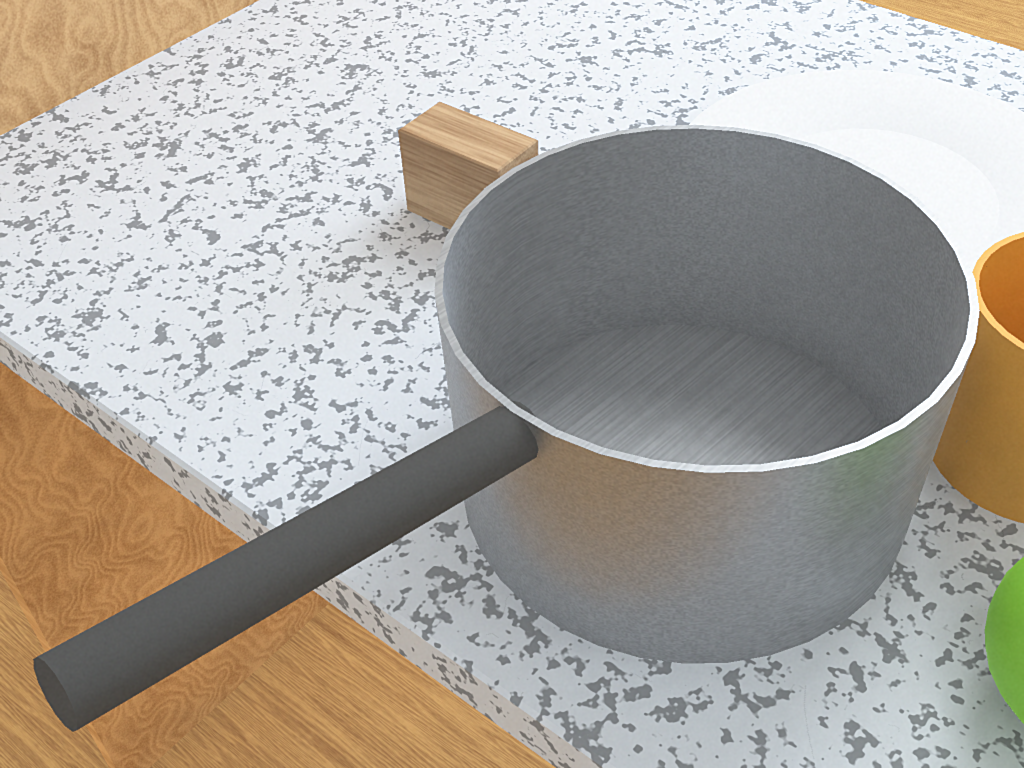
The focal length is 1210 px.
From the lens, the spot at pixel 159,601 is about 32.5 cm away.
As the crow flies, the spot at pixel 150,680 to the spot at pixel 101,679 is 1.5 cm.
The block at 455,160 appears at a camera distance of 62.7 cm.
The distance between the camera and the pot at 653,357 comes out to 58.2 cm.
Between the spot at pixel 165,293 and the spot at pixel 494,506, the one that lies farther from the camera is the spot at pixel 165,293.
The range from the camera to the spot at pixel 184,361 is 59.8 cm.
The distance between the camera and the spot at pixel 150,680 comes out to 31.9 cm.
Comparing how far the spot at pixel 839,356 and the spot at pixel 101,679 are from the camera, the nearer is the spot at pixel 101,679.
